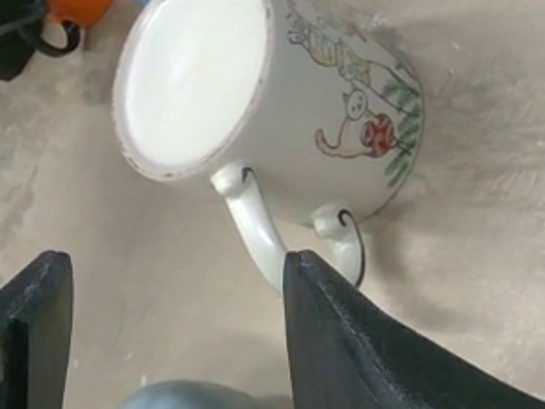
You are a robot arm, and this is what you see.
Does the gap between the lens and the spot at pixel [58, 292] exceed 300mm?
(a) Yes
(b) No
(b)
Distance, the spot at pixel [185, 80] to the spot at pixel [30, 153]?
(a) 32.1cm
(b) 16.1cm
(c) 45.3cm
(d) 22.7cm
(a)
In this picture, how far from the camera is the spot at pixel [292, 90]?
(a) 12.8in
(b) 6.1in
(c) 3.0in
(a)
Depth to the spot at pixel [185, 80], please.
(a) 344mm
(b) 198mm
(a)
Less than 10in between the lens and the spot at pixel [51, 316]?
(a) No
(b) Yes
(b)
